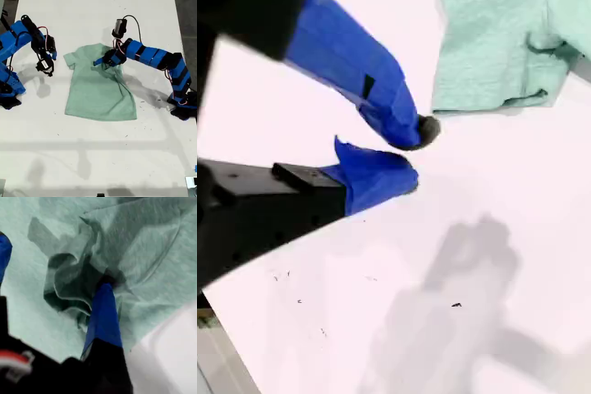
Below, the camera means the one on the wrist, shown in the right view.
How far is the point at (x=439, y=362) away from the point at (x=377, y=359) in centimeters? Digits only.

3.9

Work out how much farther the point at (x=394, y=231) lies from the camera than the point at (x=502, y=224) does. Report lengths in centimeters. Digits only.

3.9

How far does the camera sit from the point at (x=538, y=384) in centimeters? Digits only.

12.9

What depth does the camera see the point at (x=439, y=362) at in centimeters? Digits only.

16.0

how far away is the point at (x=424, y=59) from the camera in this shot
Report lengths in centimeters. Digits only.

18.6

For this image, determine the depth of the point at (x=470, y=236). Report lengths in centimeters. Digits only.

15.8

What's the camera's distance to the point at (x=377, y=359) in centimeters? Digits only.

18.5

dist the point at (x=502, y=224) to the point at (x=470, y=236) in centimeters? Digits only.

1.6

